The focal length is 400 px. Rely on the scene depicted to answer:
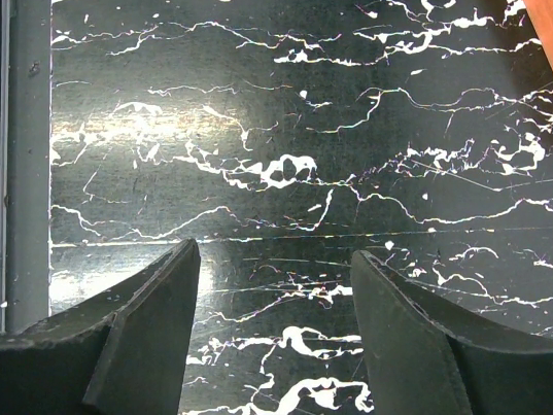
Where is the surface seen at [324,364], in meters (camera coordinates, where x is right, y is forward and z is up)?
(0.036, 0.300, -0.117)

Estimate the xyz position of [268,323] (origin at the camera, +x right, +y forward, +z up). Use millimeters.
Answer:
(-6, 300, -87)

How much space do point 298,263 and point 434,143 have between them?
0.476ft

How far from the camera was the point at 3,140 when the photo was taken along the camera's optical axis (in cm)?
30.2

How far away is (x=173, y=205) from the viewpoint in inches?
11.98

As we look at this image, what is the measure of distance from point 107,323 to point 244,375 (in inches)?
9.40

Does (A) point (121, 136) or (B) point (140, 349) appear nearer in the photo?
(B) point (140, 349)

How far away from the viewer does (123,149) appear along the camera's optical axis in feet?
1.004

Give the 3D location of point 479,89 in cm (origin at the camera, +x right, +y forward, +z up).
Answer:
(16.7, 33.0, 9.7)

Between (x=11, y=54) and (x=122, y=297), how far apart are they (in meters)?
0.306

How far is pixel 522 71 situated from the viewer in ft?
1.095

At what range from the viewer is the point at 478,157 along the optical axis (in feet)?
1.062

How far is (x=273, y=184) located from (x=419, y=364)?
24.0 cm

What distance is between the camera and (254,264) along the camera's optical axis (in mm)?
304

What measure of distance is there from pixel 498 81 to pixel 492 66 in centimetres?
1.4

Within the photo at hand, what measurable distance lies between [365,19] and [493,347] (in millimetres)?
323

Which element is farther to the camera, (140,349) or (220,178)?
(220,178)

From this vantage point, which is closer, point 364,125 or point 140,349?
point 140,349

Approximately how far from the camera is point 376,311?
0.111 metres

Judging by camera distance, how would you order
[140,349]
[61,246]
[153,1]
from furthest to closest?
1. [153,1]
2. [61,246]
3. [140,349]

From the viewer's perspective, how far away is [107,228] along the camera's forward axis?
0.983 feet

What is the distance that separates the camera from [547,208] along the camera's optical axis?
324 millimetres

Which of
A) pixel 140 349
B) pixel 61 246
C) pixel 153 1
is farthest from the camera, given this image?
pixel 153 1
